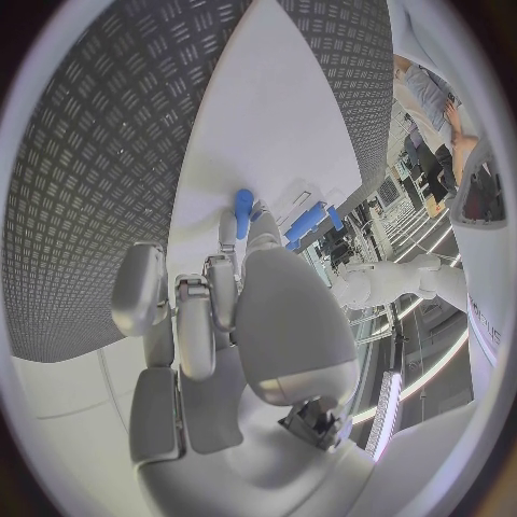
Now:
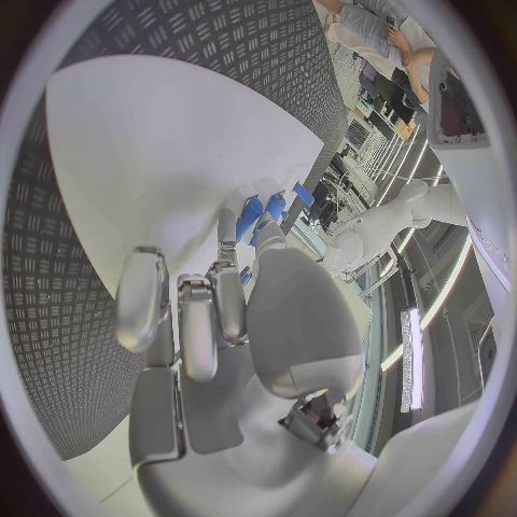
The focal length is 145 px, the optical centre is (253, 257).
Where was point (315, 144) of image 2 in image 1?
[355, 180]
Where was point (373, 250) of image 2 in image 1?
[378, 298]
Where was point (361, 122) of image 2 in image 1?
[395, 182]
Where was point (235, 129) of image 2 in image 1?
[318, 133]
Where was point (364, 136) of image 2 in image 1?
[394, 196]
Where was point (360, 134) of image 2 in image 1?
[391, 192]
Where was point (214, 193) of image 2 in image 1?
[285, 171]
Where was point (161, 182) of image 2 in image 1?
[265, 133]
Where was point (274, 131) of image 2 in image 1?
[336, 151]
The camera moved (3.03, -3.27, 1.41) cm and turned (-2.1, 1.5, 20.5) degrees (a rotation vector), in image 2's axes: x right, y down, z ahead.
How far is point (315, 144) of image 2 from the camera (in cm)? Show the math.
Same point in image 1: (355, 180)
Lens distortion: too large to triangulate
Depth by eye ≈ 22.1 cm
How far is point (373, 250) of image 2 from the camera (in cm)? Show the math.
Same point in image 1: (378, 298)
Lens distortion: too large to triangulate
Depth by eye ≈ 31.5 cm
